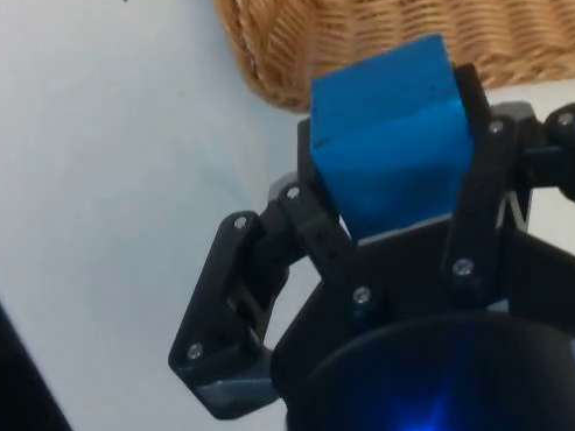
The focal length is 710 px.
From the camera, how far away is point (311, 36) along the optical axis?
1.247 ft

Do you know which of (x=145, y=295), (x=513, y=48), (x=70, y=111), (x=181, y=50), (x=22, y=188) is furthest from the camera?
(x=145, y=295)

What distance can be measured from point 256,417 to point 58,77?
0.318 metres

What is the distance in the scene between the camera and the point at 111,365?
0.571 meters

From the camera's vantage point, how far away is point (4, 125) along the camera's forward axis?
45.6 centimetres

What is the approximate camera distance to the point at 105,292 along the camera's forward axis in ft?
1.734

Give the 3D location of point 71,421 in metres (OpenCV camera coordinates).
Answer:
(-0.184, 0.176, 0.613)

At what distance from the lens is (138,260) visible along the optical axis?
0.508 metres

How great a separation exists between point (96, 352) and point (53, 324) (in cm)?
4.0

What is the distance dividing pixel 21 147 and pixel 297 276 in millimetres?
203

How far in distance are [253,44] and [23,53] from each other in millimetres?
161

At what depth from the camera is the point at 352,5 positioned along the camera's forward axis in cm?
37.9

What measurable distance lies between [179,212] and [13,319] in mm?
173

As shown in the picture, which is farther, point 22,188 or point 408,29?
point 22,188

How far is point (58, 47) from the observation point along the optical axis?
42.3 centimetres

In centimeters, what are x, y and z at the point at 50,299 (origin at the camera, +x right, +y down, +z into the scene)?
(-17.6, 6.3, 53.7)

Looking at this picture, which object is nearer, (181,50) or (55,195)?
(181,50)

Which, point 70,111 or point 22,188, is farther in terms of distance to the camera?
point 22,188

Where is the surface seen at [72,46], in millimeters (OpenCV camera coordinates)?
(-125, -99, 421)

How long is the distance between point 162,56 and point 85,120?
0.069 m

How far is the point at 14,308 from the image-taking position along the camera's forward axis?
21.47 inches

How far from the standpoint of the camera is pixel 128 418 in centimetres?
60.7

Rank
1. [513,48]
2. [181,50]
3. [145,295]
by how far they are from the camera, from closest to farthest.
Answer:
[513,48] < [181,50] < [145,295]
